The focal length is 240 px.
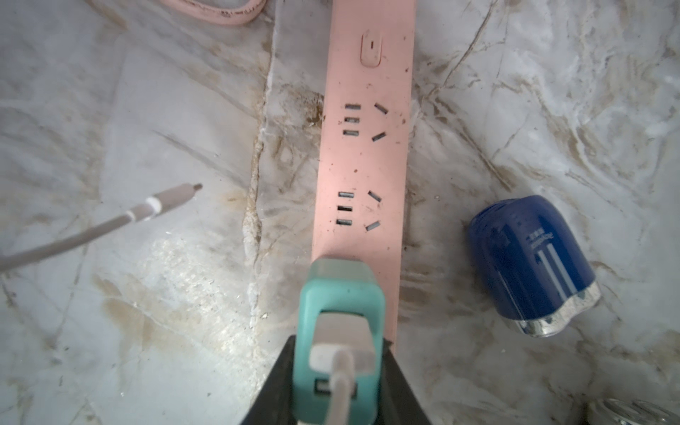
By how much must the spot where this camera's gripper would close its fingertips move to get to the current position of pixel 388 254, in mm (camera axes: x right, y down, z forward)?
(25, -31, 19)

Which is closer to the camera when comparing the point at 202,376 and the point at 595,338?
the point at 202,376

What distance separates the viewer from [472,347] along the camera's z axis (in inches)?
6.01

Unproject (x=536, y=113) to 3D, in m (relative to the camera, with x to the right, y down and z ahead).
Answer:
(0.143, -0.064, 0.168)

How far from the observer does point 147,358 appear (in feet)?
0.420

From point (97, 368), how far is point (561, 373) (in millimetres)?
281

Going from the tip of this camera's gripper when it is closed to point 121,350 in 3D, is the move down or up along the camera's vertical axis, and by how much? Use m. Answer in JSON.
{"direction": "down", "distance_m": 0.019}

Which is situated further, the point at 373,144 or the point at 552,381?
the point at 552,381

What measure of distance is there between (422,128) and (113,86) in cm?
18.3

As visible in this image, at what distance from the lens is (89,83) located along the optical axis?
13.1 cm

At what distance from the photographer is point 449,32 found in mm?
162

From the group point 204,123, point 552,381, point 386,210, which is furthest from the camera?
point 552,381

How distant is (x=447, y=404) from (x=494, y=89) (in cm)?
19.6

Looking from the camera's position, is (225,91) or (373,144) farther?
(225,91)

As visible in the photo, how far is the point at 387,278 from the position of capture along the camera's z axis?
11.4 cm

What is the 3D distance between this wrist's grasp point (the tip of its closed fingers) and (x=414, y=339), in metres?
0.076

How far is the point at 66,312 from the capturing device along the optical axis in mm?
124

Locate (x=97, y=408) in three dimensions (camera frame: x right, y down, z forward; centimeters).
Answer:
(-12.4, 9.6, 12.4)

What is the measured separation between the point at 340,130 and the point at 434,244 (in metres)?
0.091

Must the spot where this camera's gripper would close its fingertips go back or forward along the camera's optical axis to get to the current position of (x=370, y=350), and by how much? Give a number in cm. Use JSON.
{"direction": "back", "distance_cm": 3.4}

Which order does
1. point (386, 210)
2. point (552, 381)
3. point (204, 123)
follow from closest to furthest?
1. point (386, 210)
2. point (204, 123)
3. point (552, 381)

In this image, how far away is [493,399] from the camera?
0.501 feet

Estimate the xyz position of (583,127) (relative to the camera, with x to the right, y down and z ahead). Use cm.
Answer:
(18.1, -5.7, 17.3)

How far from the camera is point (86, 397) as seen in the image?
0.123 m

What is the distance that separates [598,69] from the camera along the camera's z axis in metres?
0.178

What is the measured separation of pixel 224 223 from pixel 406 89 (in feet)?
0.392

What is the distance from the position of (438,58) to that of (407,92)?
66 mm
